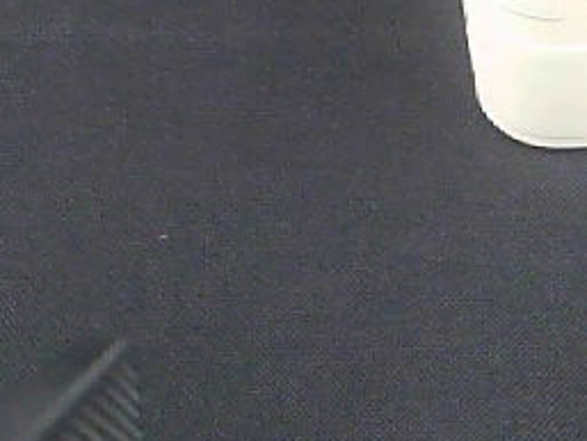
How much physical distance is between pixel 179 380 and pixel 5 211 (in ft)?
0.33

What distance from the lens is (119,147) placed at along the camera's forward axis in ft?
1.51

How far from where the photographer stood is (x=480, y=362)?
1.275 ft

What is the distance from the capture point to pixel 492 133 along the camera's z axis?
442mm

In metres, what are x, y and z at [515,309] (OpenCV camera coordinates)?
(0.077, 0.032, 0.398)

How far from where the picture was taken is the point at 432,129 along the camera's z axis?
446 millimetres

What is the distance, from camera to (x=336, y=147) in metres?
0.45

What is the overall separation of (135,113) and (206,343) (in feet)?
0.36

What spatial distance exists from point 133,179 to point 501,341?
0.15 meters

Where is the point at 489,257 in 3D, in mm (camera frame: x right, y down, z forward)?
(71, 14, 411)

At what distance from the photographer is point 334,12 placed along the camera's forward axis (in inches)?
19.19

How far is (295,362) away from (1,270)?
11.4cm

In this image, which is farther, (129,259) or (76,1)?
(76,1)

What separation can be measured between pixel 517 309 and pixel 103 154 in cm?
17.2

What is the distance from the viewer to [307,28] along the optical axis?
484 mm

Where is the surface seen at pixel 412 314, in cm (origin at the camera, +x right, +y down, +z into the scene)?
(4.1, 3.3, 40.2)

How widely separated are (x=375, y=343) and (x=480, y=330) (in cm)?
3.7

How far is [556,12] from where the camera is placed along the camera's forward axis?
375 mm

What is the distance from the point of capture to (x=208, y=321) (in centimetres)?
41.1
